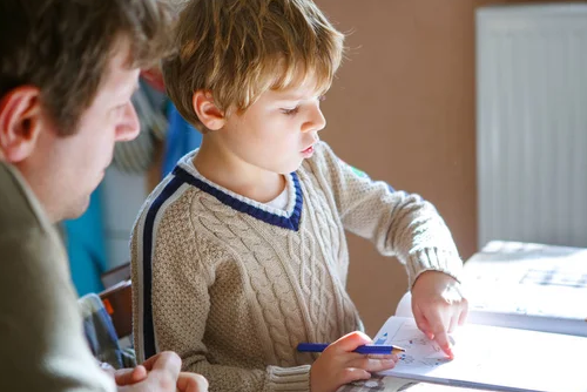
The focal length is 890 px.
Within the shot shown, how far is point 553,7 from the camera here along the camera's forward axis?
227 cm

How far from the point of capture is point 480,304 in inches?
53.7

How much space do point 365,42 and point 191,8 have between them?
138cm

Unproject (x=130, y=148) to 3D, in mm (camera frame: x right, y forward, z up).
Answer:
(-554, 3035, 162)

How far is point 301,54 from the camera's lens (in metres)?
1.29

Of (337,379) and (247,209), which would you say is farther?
(247,209)

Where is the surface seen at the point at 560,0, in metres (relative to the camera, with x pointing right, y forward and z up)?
(0.71, 2.36, 0.52)

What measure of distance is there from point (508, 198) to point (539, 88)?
316mm

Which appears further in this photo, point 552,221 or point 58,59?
point 552,221

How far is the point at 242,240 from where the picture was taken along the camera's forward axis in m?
1.36

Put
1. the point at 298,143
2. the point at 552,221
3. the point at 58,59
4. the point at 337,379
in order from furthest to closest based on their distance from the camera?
the point at 552,221 > the point at 298,143 > the point at 337,379 > the point at 58,59

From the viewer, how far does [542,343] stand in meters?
1.21

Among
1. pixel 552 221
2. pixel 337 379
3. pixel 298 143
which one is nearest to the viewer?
pixel 337 379

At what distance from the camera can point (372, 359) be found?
1147mm

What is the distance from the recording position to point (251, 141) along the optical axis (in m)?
1.35

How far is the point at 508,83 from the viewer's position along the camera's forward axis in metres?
2.38

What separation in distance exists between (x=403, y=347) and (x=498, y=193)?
4.38 feet

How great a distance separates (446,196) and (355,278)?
417mm

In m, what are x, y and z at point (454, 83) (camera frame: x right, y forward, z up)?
(0.47, 2.57, 0.32)

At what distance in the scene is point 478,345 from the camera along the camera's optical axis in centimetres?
121

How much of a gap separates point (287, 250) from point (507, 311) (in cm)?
35

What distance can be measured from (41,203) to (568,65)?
1.79 meters

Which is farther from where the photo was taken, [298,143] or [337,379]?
[298,143]
